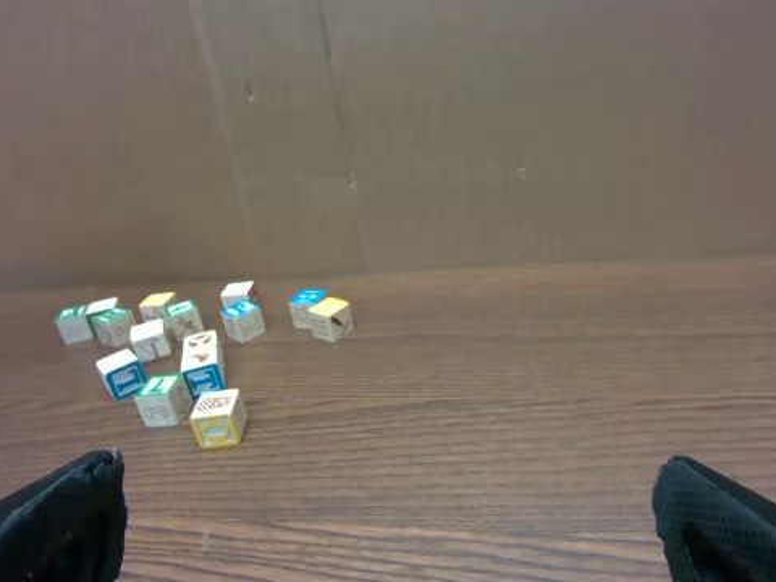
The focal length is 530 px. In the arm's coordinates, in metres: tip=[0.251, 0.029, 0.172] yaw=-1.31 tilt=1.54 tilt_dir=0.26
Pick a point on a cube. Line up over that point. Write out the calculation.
Cube: pixel (162, 398)
Going straight down, the gripper lands: below the picture
Error right in the picture ≈ -0.213 m
Error up in the picture ≈ 0.259 m
Picture right, in the arm's axes = (cos(yaw), sin(yaw)) = (cos(-1.31), sin(-1.31)) = (0.258, -0.966)
Picture up, in the arm's axes = (-sin(yaw), cos(yaw)) = (0.966, 0.258)
Move = error right × picture right + error up × picture up = -0.213 × (0.258, -0.966) + 0.259 × (0.966, 0.258) = (0.195, 0.273) m
Target = tip + move = (0.251, 0.029) + (0.195, 0.273) = (0.446, 0.302) m
Distance to move = √(0.195² + 0.273²) = 0.335 m
Lined up to begin with (within 0.02 m)? 0.335 ≥ 0.02, so no
